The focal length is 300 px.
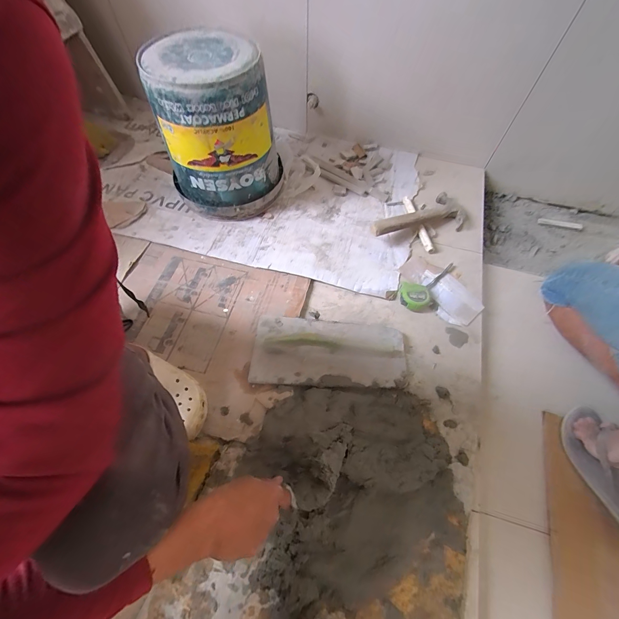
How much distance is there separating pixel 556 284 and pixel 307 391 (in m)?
0.637

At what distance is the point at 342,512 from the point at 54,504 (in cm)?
41.6

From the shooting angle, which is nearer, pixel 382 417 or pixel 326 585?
pixel 326 585

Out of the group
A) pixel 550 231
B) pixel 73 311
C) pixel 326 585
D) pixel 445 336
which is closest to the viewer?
pixel 73 311

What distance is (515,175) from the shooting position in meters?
0.978

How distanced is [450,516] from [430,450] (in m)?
0.105

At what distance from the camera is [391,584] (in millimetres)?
454

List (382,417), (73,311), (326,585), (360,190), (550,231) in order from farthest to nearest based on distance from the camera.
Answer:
(550,231) → (360,190) → (382,417) → (326,585) → (73,311)

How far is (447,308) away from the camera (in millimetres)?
706

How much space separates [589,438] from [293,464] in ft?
1.897

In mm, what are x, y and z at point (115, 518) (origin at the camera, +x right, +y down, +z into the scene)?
(-159, 172, 245)

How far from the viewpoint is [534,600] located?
48.7 centimetres

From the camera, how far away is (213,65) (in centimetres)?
58.4

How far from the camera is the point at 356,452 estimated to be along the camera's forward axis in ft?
1.689

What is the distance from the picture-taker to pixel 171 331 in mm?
671

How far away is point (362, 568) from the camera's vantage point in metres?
0.462

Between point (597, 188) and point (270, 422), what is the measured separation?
1223mm

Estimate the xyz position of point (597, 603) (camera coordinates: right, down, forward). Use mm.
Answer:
(470, 479, 486)

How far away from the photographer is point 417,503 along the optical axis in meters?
0.498

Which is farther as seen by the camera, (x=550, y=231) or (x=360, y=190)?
(x=550, y=231)

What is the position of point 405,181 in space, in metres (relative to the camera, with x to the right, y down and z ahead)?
(0.297, -0.395, 0.922)

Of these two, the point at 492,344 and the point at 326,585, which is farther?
the point at 492,344

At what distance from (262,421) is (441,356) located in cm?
40.4
